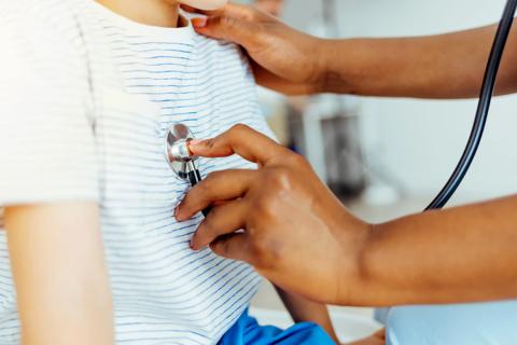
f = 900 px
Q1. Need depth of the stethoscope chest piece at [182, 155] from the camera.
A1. 0.708 metres

